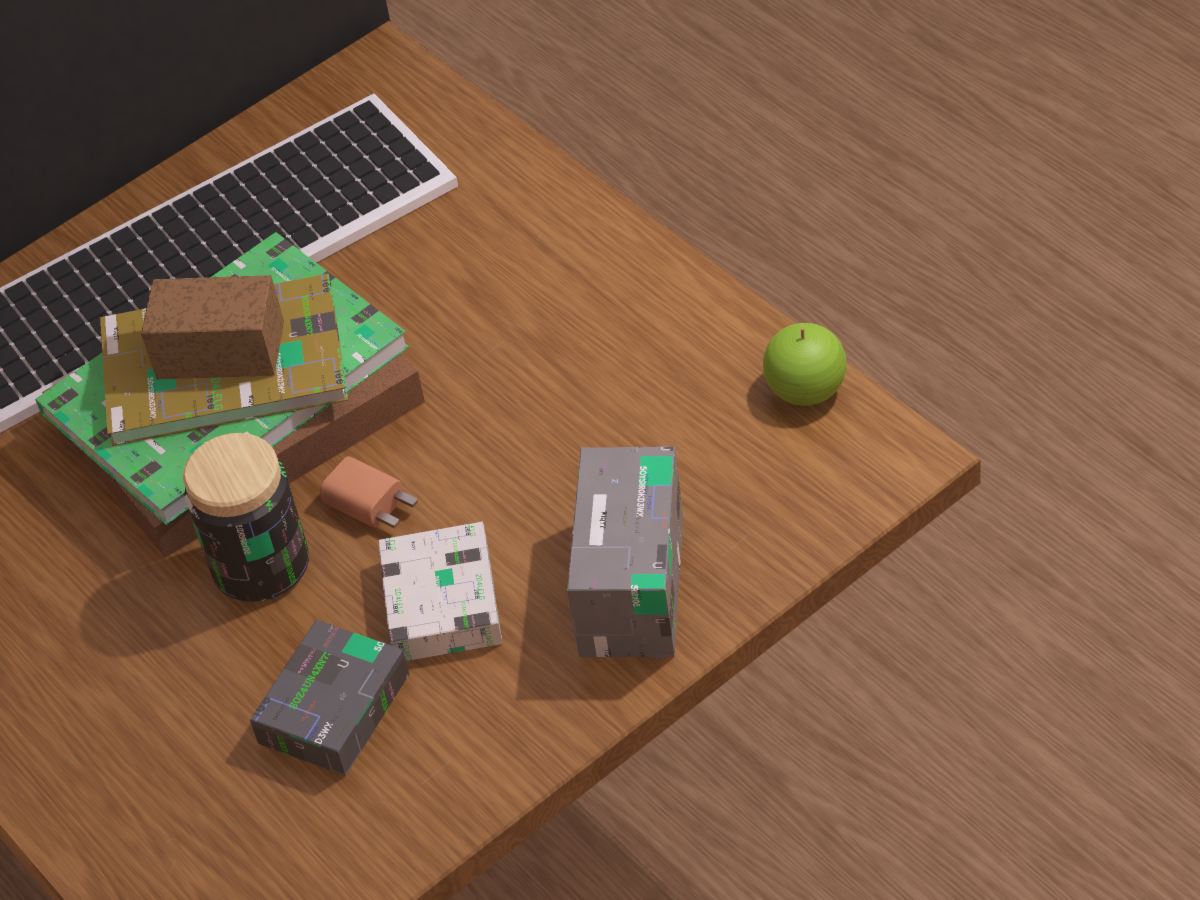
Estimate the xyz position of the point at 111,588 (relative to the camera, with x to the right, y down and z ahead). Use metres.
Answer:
(-0.351, 0.100, 1.924)

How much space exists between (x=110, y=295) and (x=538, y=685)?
514 millimetres

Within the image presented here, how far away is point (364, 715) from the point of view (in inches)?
70.76

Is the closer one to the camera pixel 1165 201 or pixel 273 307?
pixel 273 307

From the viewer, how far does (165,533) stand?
6.302 ft

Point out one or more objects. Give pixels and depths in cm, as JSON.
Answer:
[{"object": "box", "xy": [439, 591], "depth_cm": 185.9}]

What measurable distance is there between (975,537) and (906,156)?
1.796ft

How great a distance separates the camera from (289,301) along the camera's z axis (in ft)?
6.549

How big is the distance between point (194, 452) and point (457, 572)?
7.89 inches

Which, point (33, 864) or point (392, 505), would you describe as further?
point (392, 505)

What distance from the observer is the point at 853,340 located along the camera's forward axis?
2.824 meters

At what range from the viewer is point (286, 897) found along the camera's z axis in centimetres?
174.1

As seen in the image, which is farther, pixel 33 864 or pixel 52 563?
pixel 52 563

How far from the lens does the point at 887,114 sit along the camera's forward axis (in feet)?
9.981

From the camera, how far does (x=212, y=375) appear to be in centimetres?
195.1

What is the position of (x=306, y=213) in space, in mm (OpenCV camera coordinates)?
(-234, -188, 2130)

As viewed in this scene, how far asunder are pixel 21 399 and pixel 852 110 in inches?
51.16

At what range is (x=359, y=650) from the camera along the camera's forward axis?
1.827 m
